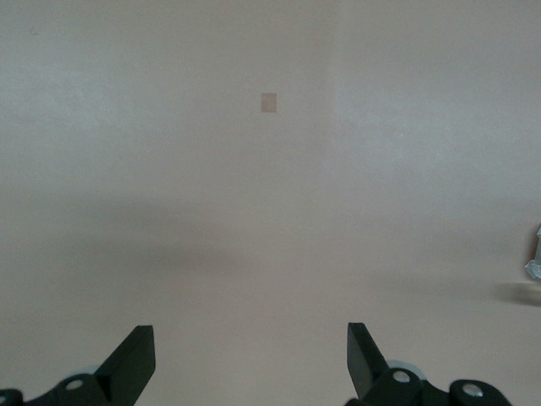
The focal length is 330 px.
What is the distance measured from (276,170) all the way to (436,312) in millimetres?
369

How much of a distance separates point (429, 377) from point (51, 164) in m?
0.737

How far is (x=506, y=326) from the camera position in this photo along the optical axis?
0.569m

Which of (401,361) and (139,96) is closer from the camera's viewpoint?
(139,96)

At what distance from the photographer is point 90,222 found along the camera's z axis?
530 mm

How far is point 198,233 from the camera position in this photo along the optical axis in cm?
53.5

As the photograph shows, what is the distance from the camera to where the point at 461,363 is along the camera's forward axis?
578mm

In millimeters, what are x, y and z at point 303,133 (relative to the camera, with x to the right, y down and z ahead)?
(47, -115, 515)

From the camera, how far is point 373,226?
539 mm

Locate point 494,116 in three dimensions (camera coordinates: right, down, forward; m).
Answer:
(0.352, -0.144, 0.517)

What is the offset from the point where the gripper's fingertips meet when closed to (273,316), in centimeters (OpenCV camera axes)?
(1.1, 12.5, 39.4)

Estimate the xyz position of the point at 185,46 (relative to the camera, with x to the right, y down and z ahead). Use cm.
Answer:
(-13.3, -24.2, 49.4)

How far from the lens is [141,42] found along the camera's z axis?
1.613 feet

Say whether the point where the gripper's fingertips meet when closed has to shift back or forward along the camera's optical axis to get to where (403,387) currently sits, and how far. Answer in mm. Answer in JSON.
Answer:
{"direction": "back", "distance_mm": 66}

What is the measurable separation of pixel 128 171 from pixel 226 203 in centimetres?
16.2

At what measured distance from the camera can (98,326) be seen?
556 millimetres

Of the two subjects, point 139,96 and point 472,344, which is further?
point 472,344

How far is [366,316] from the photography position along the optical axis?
562mm

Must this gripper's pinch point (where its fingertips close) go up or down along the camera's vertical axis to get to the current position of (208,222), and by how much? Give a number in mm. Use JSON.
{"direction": "up", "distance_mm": 37}

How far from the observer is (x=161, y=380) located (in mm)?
572

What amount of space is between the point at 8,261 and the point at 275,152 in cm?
47.6

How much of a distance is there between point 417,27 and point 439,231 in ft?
1.059

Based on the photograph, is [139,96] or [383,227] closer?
[139,96]

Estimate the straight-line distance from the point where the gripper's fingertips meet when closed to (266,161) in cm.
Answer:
38.1

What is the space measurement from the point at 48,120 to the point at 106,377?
526 millimetres
